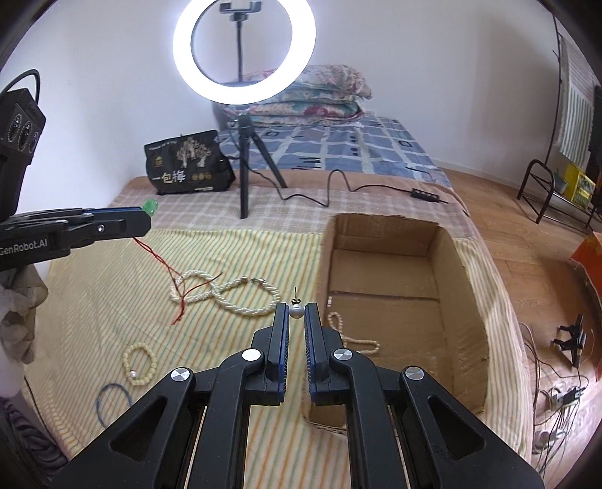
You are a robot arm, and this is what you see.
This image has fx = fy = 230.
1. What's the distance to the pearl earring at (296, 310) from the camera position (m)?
About 0.124 meters.
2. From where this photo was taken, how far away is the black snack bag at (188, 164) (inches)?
About 19.2 inches.
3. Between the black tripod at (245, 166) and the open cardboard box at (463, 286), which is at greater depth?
The black tripod.
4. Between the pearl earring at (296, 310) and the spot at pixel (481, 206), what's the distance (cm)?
About 144.7 centimeters.
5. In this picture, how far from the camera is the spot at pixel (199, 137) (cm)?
About 44.8 centimeters.
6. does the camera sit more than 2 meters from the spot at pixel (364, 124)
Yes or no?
No.
